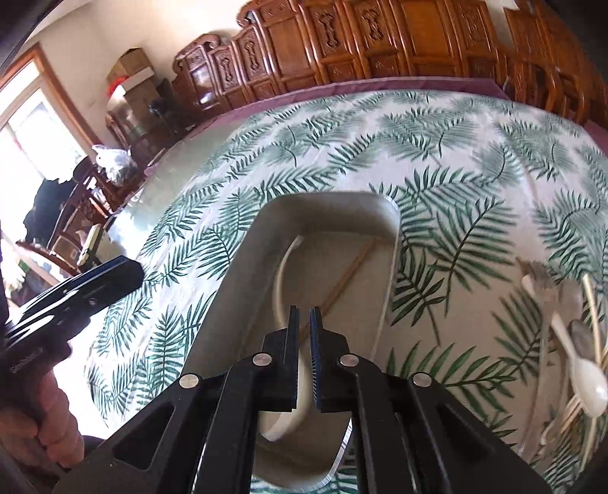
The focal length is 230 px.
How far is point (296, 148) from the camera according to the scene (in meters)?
0.369

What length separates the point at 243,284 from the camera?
19.3cm

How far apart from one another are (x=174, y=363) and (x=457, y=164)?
1.329 feet

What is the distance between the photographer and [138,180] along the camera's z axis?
1365 mm

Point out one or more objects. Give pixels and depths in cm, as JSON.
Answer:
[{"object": "white spoon", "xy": [281, 288], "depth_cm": 21.4}, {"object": "wooden chopstick", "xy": [347, 275], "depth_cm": 20.0}, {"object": "grey rectangular tray", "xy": [243, 258], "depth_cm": 19.1}]

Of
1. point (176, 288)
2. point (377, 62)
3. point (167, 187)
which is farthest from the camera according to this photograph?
point (377, 62)

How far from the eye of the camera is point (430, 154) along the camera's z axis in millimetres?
252

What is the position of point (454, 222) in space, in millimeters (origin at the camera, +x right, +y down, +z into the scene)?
(146, -33, 190)

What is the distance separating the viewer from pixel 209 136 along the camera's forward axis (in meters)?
0.648

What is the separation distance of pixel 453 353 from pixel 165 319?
0.997ft

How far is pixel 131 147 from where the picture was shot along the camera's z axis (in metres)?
1.185

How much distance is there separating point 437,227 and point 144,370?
366 mm

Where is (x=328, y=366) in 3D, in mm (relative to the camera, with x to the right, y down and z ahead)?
(10, 40, 79)

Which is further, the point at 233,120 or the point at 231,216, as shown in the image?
the point at 233,120

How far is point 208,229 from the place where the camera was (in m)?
0.320

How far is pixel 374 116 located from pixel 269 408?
442 millimetres

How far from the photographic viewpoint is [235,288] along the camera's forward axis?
0.184 metres

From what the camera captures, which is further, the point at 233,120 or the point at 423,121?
the point at 233,120
